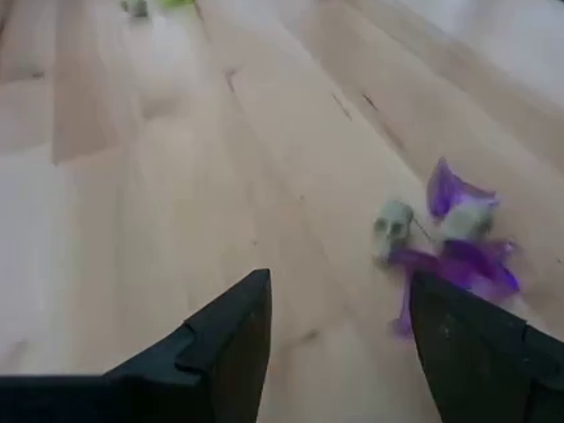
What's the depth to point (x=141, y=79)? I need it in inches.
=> 9.1in.
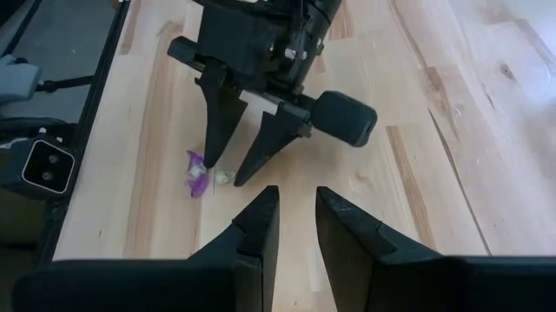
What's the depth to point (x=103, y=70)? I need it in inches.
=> 14.6in.
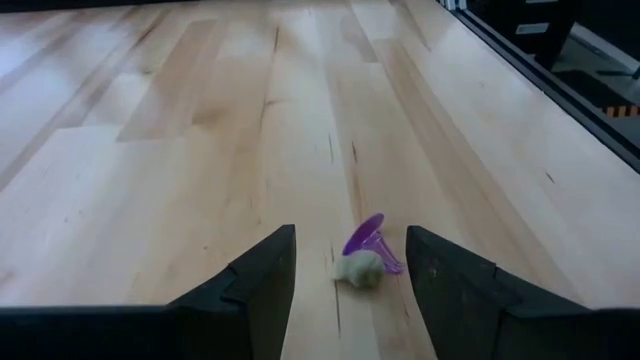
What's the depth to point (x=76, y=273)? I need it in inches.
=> 5.0in.
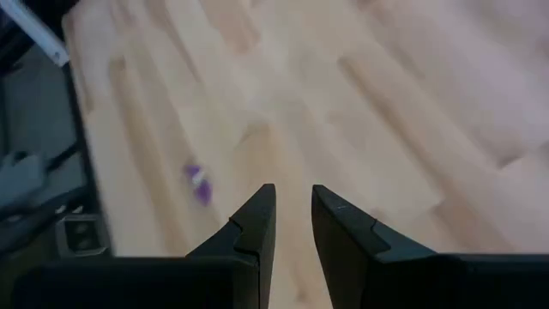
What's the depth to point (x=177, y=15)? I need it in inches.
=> 14.9in.
